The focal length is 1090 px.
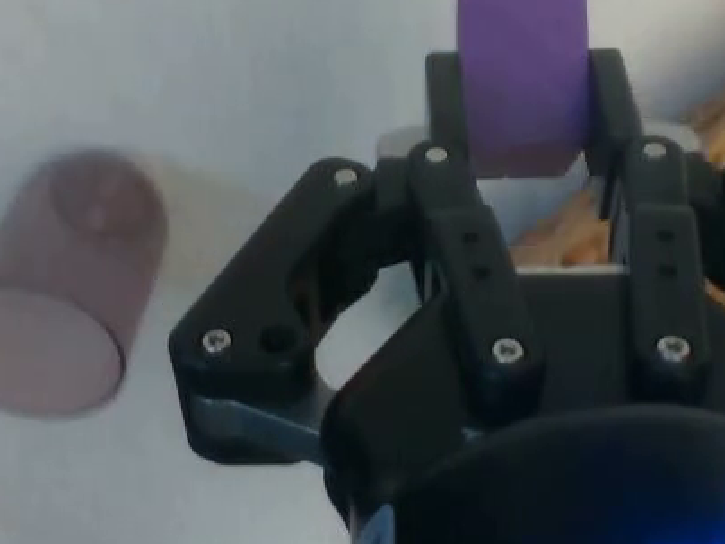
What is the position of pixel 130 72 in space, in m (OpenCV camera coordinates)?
(-0.091, -0.078, 0.431)

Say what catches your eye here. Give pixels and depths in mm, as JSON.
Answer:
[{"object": "block", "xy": [523, 63], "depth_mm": 213}]

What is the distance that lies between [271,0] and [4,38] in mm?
107

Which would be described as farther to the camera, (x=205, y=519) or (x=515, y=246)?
(x=205, y=519)

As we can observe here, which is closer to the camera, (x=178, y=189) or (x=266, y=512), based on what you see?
(x=178, y=189)

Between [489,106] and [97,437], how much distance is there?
0.413 meters

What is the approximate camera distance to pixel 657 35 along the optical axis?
0.402 metres

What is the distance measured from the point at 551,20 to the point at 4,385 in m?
0.272

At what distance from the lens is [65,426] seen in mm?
570

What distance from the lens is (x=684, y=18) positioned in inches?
15.67

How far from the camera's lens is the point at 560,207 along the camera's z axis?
455 mm

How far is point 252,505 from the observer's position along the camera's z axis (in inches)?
23.60

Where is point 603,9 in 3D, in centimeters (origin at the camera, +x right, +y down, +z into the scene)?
(8.8, -9.5, 39.8)

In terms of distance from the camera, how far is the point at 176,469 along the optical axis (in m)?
0.586

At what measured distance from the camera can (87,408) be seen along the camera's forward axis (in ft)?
1.346

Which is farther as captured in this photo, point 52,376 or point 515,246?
point 515,246

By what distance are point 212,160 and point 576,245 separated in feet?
0.524

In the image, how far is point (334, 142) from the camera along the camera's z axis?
0.444 metres
